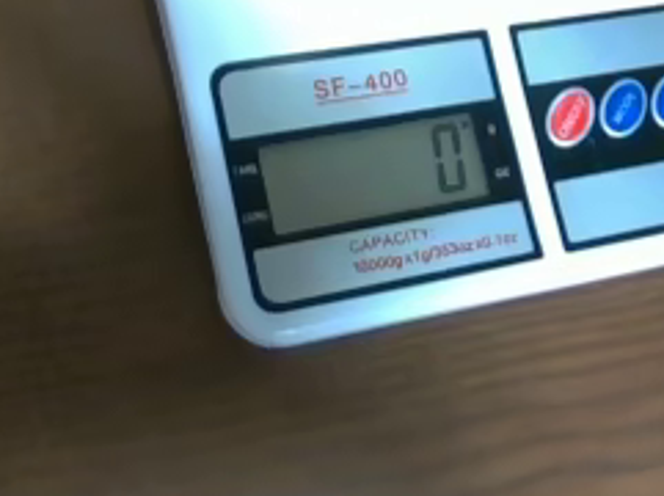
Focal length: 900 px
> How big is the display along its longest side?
2.0 inches
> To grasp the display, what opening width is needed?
0.8 inches
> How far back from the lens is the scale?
8.3 inches
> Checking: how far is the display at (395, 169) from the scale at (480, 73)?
1.3 inches
